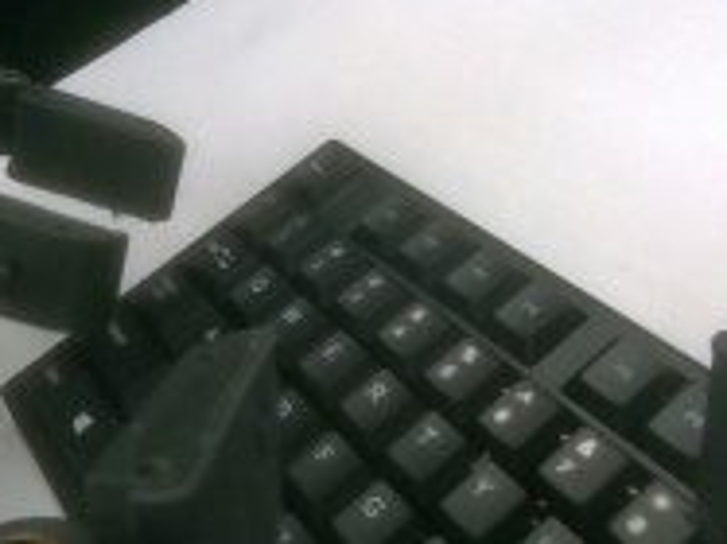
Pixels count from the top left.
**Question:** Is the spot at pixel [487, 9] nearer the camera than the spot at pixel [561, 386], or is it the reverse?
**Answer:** The spot at pixel [561, 386]

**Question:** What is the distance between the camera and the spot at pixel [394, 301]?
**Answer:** Around 21.5 cm

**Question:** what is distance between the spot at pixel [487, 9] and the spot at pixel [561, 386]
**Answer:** Around 20.7 cm

